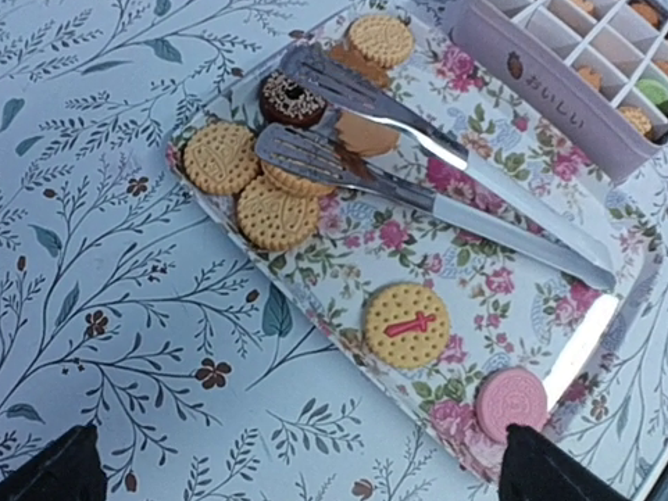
sideways move needed to align with the pink cookie at column 513, row 396? (Unit: millimetres) Roughly is fine.
Answer:
120 right
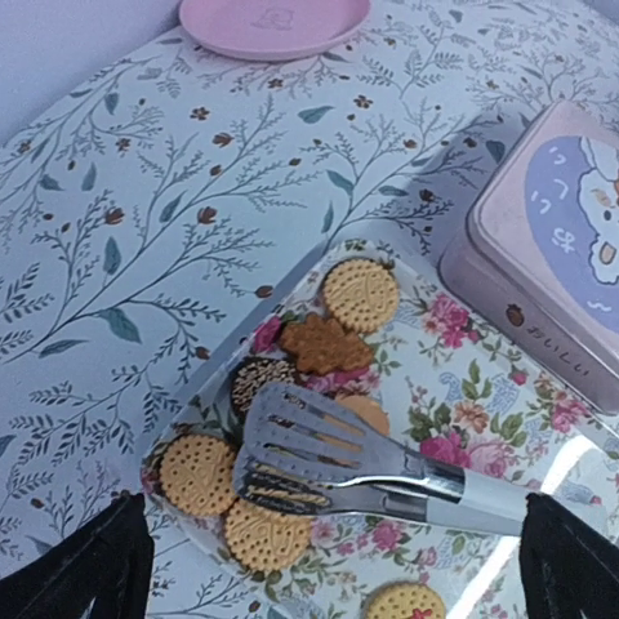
sideways move needed to align with the lid at column 579, row 222? (Unit: millimetres) Roughly is fine.
Answer:
159 right
